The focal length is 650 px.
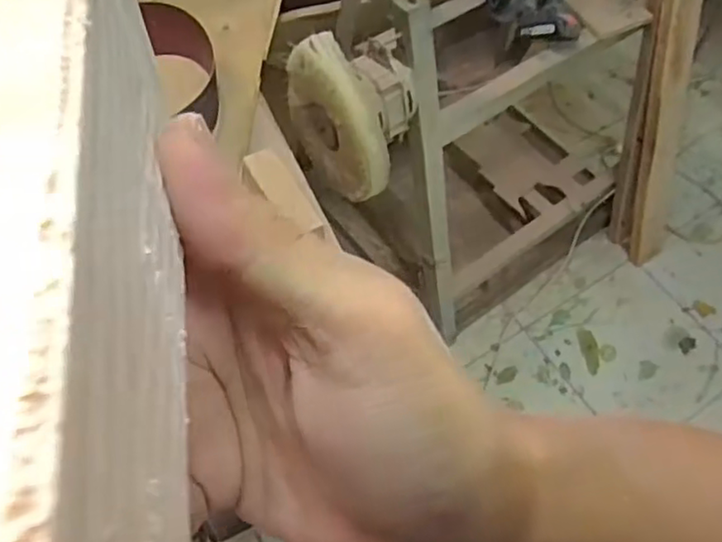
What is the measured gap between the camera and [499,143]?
5.575 feet

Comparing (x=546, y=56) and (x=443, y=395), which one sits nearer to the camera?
(x=443, y=395)

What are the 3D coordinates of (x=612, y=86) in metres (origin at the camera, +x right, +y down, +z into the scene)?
(0.768, -0.563, 1.940)

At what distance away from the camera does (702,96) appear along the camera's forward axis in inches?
76.26

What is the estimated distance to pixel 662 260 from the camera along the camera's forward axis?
5.760ft

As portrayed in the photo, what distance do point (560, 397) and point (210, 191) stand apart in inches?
60.58

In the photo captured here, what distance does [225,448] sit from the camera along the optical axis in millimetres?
179

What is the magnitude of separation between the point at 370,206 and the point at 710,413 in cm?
102.0

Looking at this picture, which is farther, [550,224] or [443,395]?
[550,224]

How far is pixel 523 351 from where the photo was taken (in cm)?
158.4

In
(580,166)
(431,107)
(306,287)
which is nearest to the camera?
(306,287)

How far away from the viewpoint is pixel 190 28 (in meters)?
0.989

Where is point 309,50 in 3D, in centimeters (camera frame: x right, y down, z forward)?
(-7.3, -32.0, 93.1)

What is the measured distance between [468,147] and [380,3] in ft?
2.357

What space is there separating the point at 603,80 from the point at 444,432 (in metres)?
2.047

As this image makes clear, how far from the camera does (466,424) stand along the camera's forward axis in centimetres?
15.1

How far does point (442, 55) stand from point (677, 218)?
0.920 meters

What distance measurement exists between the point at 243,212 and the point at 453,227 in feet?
5.331

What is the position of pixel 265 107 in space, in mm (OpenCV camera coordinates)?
(-155, -265, 1048)

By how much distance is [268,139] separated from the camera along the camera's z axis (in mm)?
1003

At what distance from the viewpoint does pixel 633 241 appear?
1.707 metres

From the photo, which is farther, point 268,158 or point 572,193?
point 572,193

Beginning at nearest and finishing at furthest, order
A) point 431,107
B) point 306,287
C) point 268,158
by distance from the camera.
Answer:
1. point 306,287
2. point 268,158
3. point 431,107
